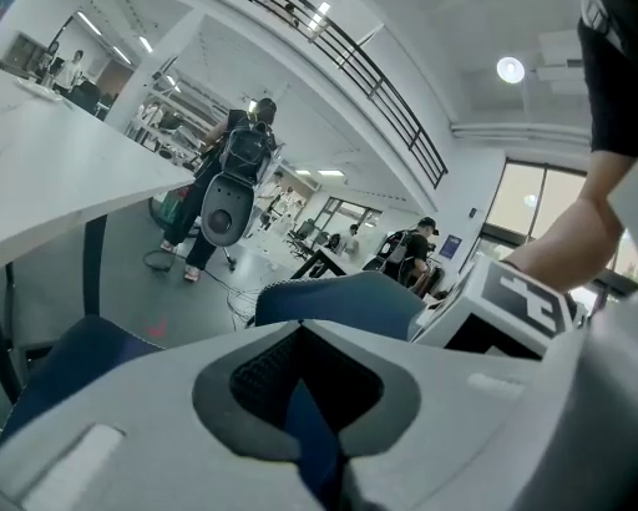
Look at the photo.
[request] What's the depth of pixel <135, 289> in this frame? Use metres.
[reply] About 0.8 m
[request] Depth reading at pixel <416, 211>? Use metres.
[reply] About 4.1 m
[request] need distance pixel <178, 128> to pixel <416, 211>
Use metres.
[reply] About 4.8 m
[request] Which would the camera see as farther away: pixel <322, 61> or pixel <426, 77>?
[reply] Pixel <426, 77>
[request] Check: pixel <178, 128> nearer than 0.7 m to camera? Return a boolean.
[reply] False
